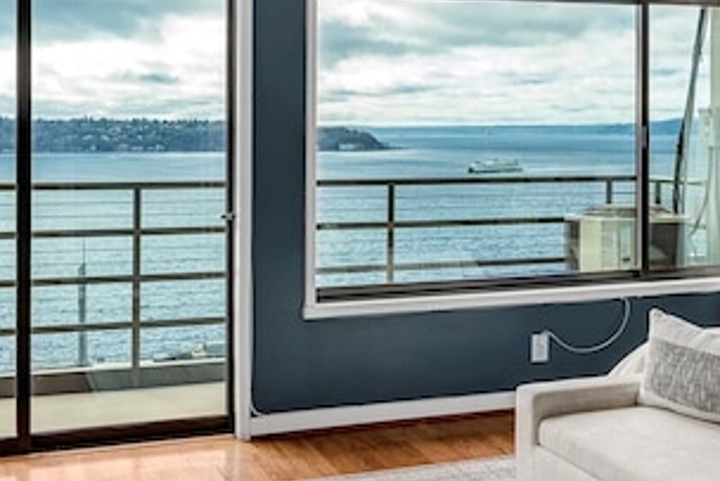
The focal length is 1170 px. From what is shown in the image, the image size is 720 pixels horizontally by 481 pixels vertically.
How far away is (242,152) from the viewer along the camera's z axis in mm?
4852

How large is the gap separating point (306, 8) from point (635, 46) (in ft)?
5.46

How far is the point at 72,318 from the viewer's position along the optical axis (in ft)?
15.5

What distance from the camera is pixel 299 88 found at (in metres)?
4.92

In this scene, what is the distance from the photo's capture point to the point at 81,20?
15.4 feet

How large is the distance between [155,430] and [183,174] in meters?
1.07

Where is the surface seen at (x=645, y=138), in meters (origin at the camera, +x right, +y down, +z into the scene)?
(1.37, -0.49, 5.59)

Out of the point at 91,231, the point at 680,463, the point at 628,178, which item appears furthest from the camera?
the point at 628,178

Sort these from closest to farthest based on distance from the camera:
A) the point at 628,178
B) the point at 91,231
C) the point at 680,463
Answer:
the point at 680,463 < the point at 91,231 < the point at 628,178

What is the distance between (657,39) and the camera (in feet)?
18.3

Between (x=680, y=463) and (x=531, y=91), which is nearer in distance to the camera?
(x=680, y=463)

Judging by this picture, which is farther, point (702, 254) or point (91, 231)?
point (702, 254)

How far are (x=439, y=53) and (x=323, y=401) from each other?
1627 millimetres

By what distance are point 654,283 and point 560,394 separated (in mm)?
2335

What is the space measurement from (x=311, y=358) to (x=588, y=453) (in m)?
2.10

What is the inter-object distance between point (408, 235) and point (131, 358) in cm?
133

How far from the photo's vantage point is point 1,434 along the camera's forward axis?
4682 mm

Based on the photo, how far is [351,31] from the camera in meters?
5.10

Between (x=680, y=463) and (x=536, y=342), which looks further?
(x=536, y=342)

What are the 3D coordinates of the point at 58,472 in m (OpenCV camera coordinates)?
(-1.13, 0.87, 4.44)

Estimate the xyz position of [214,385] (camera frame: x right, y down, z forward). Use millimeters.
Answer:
(-615, 612, 4974)

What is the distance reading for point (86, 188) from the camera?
15.6 ft

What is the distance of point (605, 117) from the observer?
218 inches
